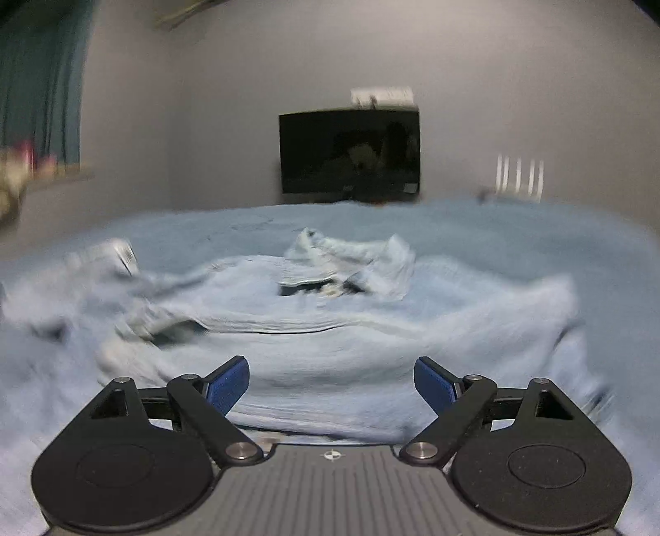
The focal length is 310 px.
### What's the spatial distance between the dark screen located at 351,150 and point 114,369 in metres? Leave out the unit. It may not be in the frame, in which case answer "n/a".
1.84

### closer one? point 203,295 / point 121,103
point 203,295

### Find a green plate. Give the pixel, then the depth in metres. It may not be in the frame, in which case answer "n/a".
n/a

